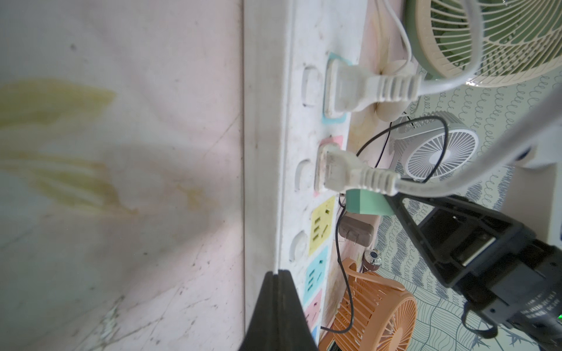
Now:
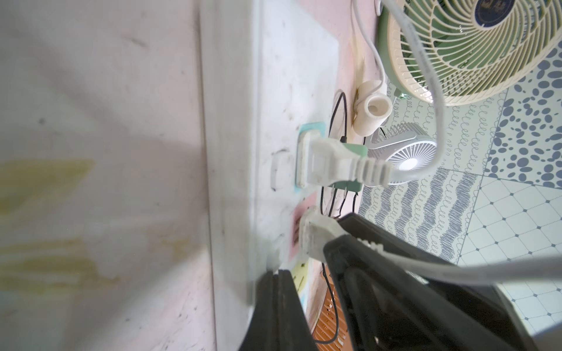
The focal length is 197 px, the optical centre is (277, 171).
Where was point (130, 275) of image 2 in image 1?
[148, 210]
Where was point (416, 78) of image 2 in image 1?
[449, 58]
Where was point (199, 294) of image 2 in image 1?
[212, 248]
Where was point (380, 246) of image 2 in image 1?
moved
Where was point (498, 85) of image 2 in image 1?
[551, 61]
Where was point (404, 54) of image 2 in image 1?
[435, 32]
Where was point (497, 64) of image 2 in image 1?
[549, 37]
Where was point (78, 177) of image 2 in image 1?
[102, 105]
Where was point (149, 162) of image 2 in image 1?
[165, 104]
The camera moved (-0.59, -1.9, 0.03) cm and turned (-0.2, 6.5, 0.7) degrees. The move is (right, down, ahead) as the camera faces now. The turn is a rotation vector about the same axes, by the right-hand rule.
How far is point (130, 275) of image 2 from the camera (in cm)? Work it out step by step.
Same point in image 1: (148, 210)
Lens distortion: small, but non-square pixels can throw off triangulation
Depth by eye ≈ 6.7 cm
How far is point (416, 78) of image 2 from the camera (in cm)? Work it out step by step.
Same point in image 1: (449, 58)
Lens distortion: small, but non-square pixels can throw off triangulation
Depth by eye ≈ 30.5 cm
